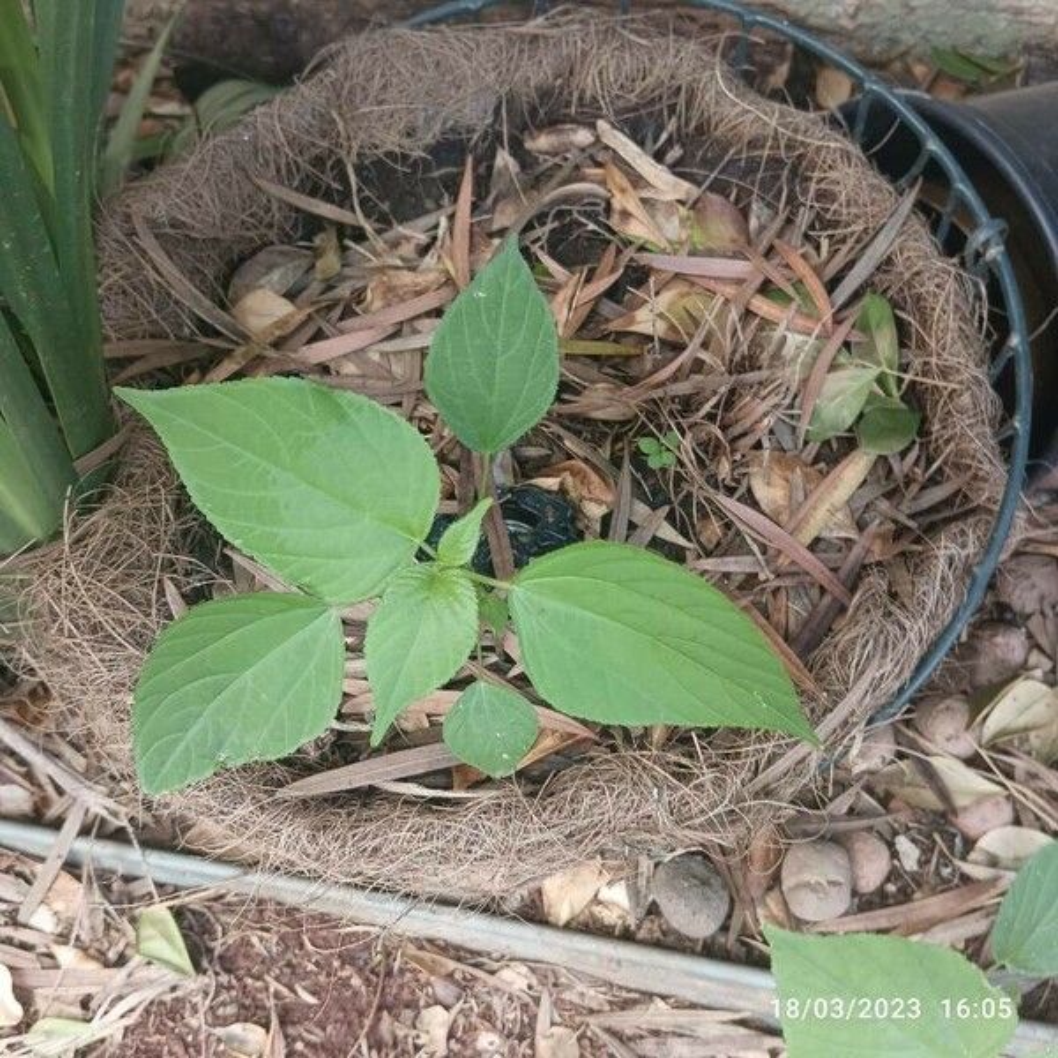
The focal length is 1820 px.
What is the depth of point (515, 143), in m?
0.736
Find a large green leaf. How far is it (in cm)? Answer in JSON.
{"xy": [300, 476], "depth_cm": 55.4}
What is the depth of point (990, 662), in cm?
76.9
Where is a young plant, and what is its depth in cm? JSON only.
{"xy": [425, 612], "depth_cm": 57.0}
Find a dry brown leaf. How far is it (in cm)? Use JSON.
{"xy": [946, 774], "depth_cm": 76.2}
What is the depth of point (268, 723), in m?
0.583
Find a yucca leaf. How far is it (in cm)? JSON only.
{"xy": [131, 117], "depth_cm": 78.1}
